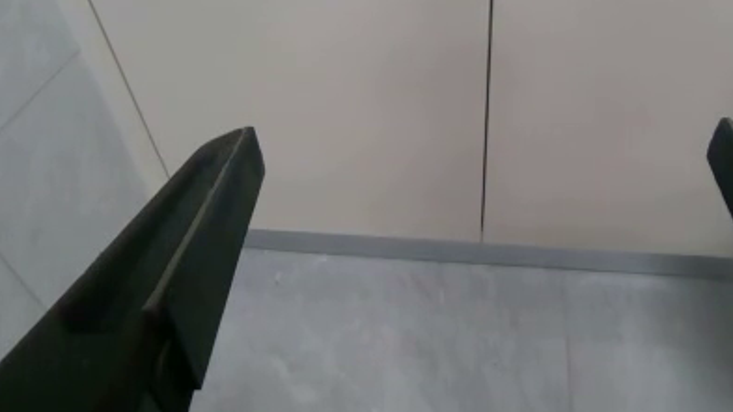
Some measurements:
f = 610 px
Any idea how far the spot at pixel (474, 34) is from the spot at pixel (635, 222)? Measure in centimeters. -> Around 35.6cm, point to point.
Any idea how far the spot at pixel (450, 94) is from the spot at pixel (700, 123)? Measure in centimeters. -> Around 27.9cm, point to point.
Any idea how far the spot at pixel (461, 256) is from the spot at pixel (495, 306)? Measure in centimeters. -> Around 9.8cm, point to point.
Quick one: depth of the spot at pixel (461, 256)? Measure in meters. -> Somewhere near 0.958m.
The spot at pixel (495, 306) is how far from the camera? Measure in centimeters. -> About 90.7cm.
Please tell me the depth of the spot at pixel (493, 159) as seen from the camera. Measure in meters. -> I'd estimate 0.715m.
